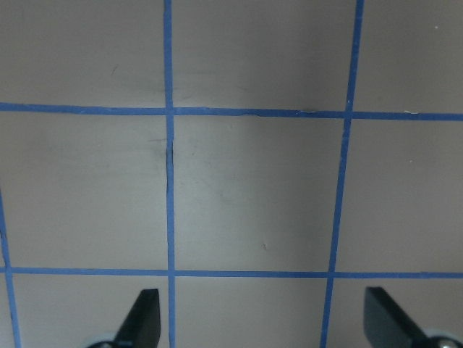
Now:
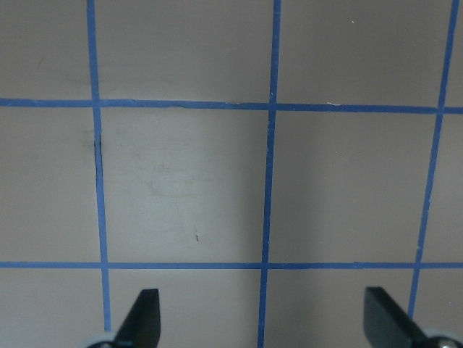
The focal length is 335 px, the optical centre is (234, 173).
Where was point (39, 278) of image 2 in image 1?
[106, 284]
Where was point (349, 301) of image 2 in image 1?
[414, 310]
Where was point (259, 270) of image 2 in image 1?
[325, 279]
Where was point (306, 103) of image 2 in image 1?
[383, 111]
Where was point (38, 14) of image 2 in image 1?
[114, 20]
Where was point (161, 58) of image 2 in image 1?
[237, 65]
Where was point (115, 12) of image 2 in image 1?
[192, 18]
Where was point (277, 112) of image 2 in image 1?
[353, 120]
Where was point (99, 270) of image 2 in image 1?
[166, 277]
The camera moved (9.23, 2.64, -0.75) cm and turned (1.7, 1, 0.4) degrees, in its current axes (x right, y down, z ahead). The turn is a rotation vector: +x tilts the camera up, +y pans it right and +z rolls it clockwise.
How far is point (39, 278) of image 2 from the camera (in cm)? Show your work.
Same point in image 1: (106, 284)
Lens distortion: small
Corrected for the turn = (106, 284) rotated by (-1.7, -1, -0.4) degrees = (99, 297)
Parallax in x = 99 − 39 = 60 px
Pixels from centre = 99 − 234 = -135 px
Depth = (focal length × move right − pixels from centre × move ahead) ÷ parallax = (335 × 9.23 − (-135) × (-0.75)) ÷ 60 = (3092.05 − 101.25) ÷ 60 = 2990.8 ÷ 60 = 49.8 cm
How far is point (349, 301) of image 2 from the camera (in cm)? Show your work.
Same point in image 1: (414, 310)
Lens distortion: small
Corrected for the turn = (414, 310) rotated by (-1.7, -1, -0.4) degrees = (410, 319)
Parallax in x = 410 − 349 = 61 px
Pixels from centre = 410 − 234 = 176 px
Depth = (focal length × move right − pixels from centre × move ahead) ÷ parallax = (335 × 9.23 − 176 × (-0.75)) ÷ 61 = (3092.05 − (-132)) ÷ 61 = 3224.05 ÷ 61 = 52.9 cm
